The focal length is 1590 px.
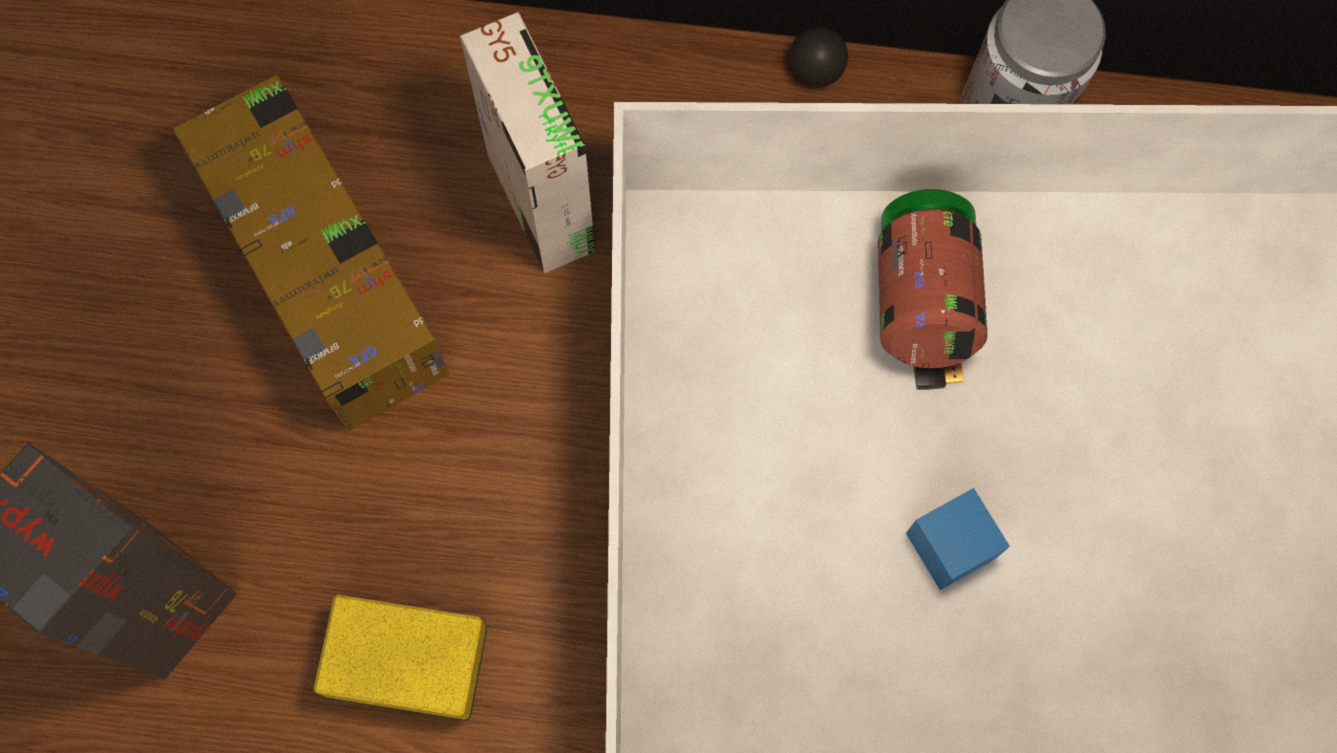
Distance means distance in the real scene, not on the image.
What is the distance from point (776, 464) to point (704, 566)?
0.259ft

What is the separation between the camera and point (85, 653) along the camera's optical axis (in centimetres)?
96.2

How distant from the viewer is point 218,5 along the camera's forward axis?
1.091 m

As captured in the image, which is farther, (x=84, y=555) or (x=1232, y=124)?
(x=1232, y=124)

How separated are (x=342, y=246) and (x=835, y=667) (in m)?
0.393

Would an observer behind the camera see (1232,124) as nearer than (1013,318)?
Yes

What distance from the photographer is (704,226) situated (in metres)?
1.043

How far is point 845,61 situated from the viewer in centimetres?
105.2

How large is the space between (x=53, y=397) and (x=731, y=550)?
0.441m

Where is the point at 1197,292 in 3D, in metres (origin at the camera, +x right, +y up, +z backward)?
(0.344, 0.054, -1.033)

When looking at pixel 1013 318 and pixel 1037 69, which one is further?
pixel 1013 318

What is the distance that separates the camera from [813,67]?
3.427 feet

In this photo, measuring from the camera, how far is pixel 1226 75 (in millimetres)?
1228

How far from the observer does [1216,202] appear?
1051 mm

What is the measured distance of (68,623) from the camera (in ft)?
2.568

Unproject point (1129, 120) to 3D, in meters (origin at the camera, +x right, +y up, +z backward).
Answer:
(0.276, 0.153, -0.951)

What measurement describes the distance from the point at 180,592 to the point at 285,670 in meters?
0.100
